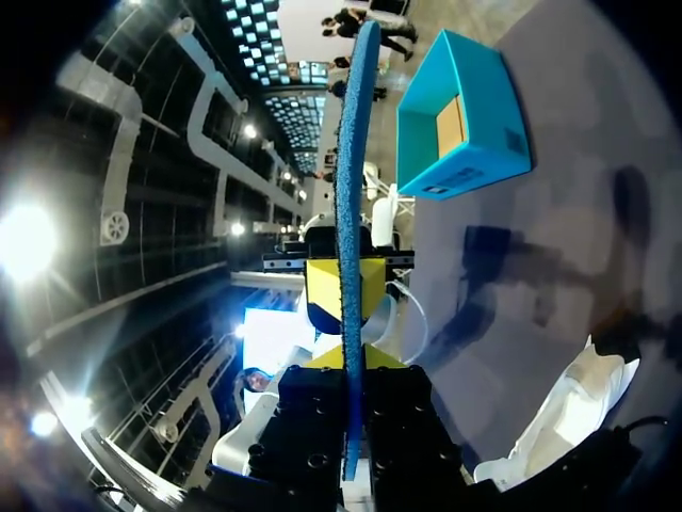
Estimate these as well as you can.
Query: Need depth of point (454, 408) from the camera.
Result: The depth is 0.442 m.
Query: What depth does the camera see point (366, 313) at?
Result: Roughly 0.115 m.
Query: Camera distance of point (490, 323)?
Result: About 0.379 m from the camera.
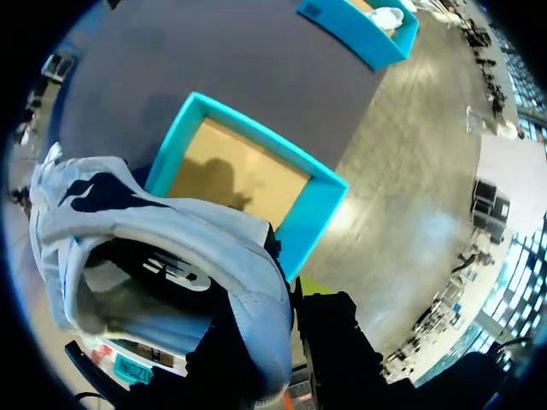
Query: Need depth of point (344, 145) from the camera.
Result: The depth is 0.434 m.
Query: What depth does the camera see point (342, 267) at?
Result: Roughly 1.732 m.
Query: Camera distance of point (185, 109)?
Result: About 0.191 m from the camera.
